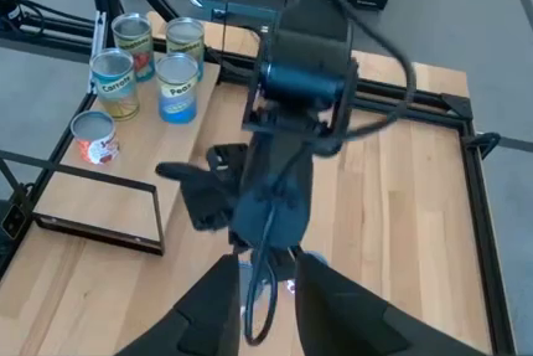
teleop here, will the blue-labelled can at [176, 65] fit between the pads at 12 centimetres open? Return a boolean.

True

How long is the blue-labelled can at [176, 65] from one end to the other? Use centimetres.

11.4

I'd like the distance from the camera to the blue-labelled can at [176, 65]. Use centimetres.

64.6

